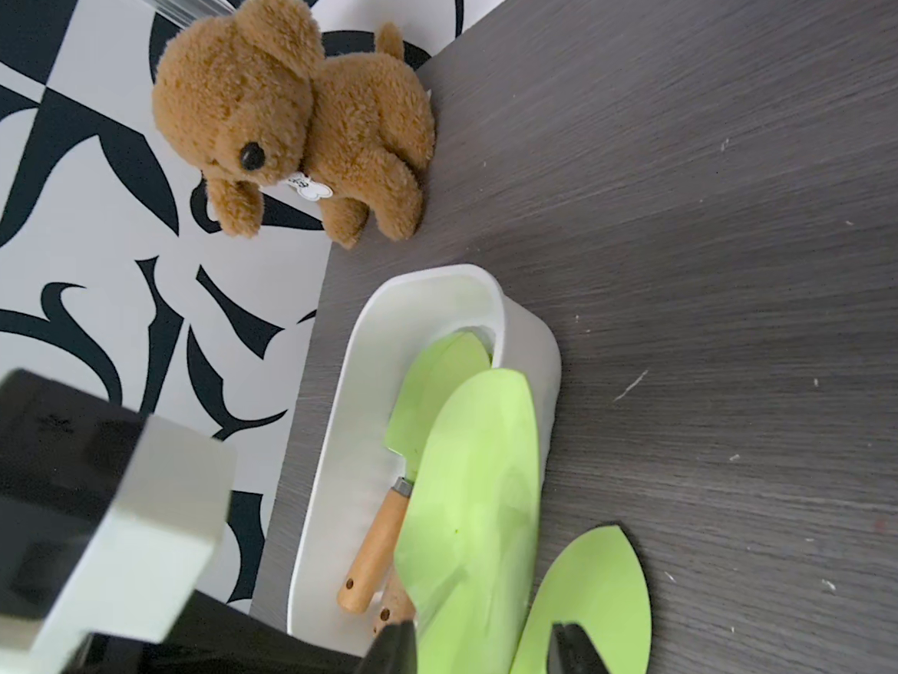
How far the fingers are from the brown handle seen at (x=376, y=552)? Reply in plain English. Distance from the fingertips to the brown handle seen at (x=376, y=552): 27.0 cm.
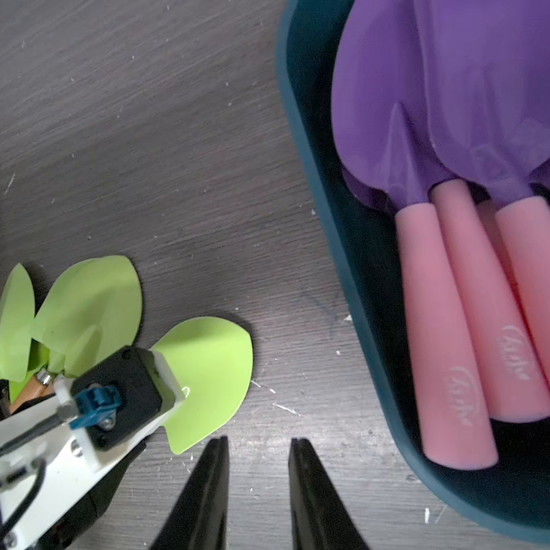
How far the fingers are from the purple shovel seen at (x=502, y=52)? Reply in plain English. Distance from the fingertips to the purple shovel seen at (x=502, y=52): 17.8 cm.
